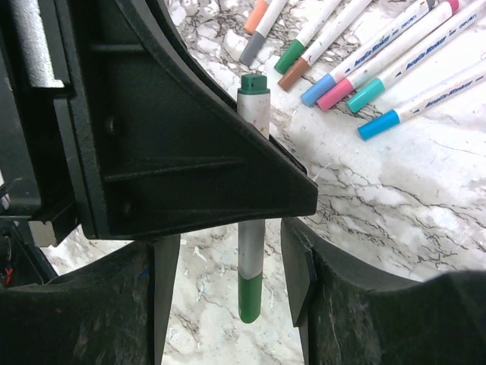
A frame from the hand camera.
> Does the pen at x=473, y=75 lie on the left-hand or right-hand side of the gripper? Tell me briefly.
Right!
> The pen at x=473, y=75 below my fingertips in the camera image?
No.
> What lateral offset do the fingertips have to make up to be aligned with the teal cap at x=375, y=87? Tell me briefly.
0.114 m to the right, roughly.
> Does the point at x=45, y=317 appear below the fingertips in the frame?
Yes.
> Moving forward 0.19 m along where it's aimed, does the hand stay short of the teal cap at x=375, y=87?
No.
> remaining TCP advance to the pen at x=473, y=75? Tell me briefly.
0.118 m ahead.
